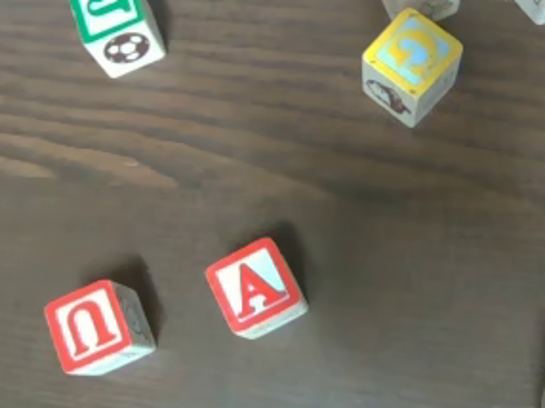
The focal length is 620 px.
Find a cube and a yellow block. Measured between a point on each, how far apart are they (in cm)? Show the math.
Cube: at (117, 27), depth ≈ 27.2 cm
Yellow block: at (414, 54), depth ≈ 25.0 cm
Difference in the image plane ≈ 12.8 cm
Depth difference = 27.2 - 25.0 = 2.2 cm
Straight-line distance = √(difference in the image plane² + depth difference²) = √(12.8² + 2.2²) = 13.0 cm
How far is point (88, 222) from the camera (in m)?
0.290
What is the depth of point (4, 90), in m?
0.309
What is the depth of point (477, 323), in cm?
25.8
